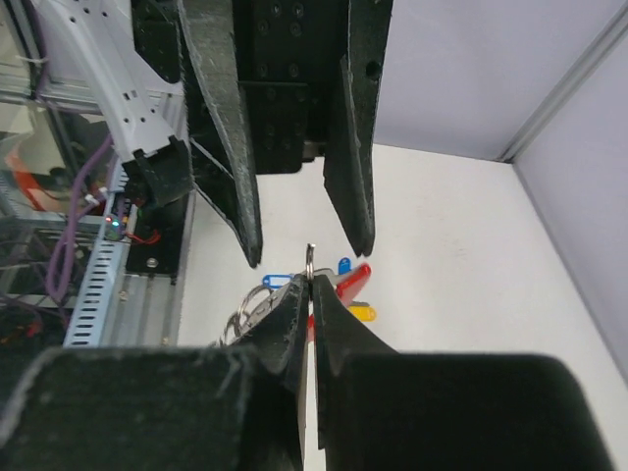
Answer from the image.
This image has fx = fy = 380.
Could you work out the distance between the spot at pixel (92, 302) and the spot at pixel (362, 180)? I need it in cm. No need to be exact.
roughly 47 centimeters
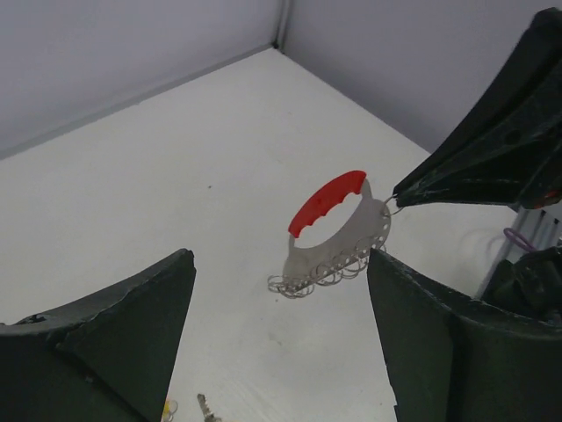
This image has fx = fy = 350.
Could you work out the distance between the spot at pixel (178, 109) and the spot at pixel (213, 34)? I need it in cm. No need to be exact.
roughly 20 centimeters
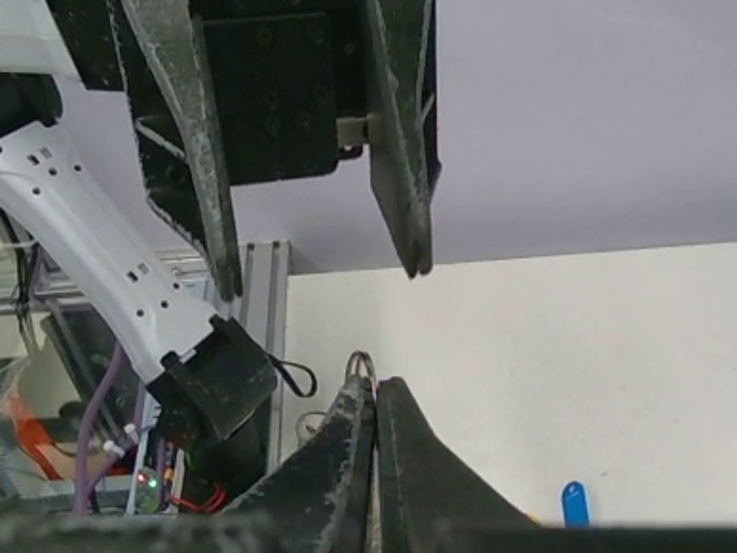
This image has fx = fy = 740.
Could you work out the distance between the spot at pixel (158, 268) and the spot at pixel (405, 346)? I need it in cm. No need to be exact.
roughly 28 centimeters
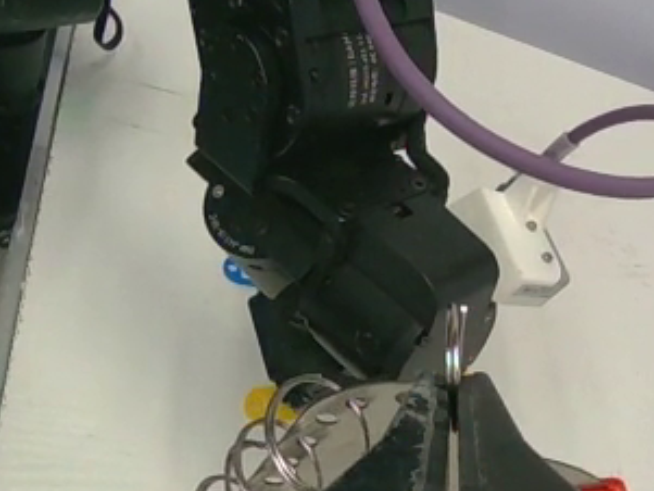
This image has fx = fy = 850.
Could you work out the distance between the spot at pixel (585, 350) and the spot at pixel (518, 9)? I need it in cm. No need to be exact.
roughly 42 centimeters
